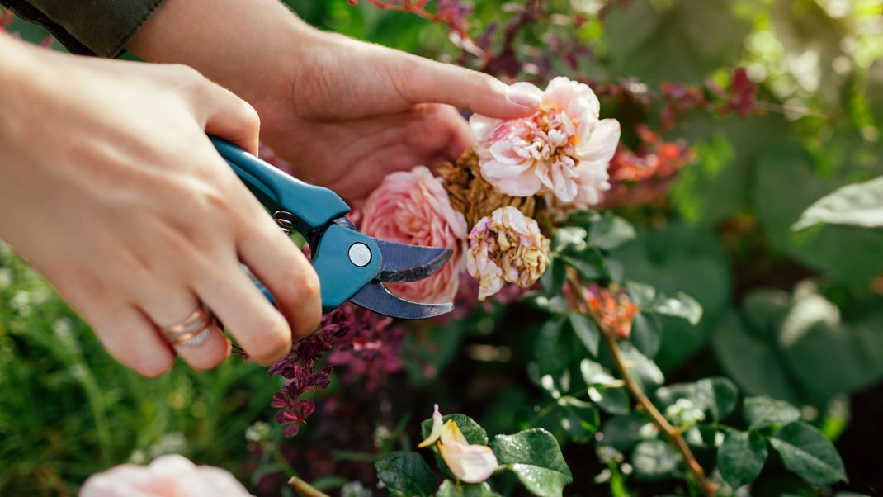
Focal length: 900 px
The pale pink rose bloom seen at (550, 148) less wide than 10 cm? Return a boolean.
True
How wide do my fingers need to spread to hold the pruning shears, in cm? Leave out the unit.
5.2
